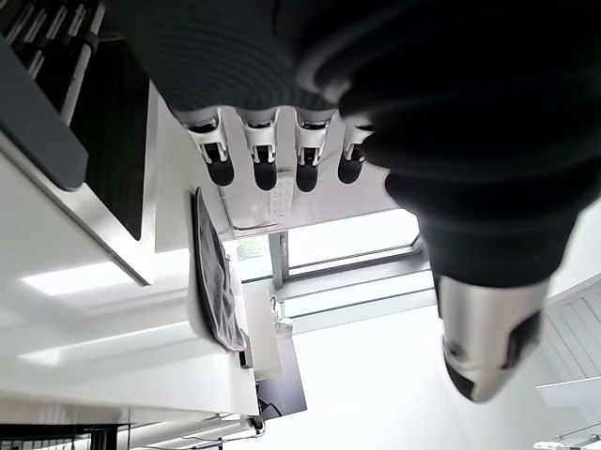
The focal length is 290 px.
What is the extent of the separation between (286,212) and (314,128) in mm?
775

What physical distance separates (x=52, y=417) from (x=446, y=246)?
112mm

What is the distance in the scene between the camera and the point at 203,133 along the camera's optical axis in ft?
0.422

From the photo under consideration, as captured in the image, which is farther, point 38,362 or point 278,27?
point 38,362

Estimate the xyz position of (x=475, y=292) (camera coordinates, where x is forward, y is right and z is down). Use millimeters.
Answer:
(70, 40, 12)

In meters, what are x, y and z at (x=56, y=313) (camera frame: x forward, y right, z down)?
(0.109, -0.092, 0.026)

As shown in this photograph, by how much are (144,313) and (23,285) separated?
0.092 meters

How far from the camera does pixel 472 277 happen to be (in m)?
0.067

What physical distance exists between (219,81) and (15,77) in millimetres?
77

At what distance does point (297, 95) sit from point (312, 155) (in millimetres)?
98

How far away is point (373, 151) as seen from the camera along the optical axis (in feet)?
0.205

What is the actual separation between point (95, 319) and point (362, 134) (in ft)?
0.479

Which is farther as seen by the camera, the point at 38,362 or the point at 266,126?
the point at 266,126

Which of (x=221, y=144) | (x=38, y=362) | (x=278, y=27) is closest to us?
(x=278, y=27)

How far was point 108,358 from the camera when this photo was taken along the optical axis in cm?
10.9

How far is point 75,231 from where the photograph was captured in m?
0.127

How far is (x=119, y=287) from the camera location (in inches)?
6.21

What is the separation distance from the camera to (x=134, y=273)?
0.580 ft

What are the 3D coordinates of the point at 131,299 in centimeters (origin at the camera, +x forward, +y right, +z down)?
(16.9, -10.0, 3.3)

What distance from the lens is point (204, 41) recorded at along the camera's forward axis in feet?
0.213

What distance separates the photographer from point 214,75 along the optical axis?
75 millimetres

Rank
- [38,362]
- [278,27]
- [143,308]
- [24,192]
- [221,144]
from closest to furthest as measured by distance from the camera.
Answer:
[278,27], [38,362], [24,192], [221,144], [143,308]

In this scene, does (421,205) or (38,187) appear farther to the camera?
(38,187)
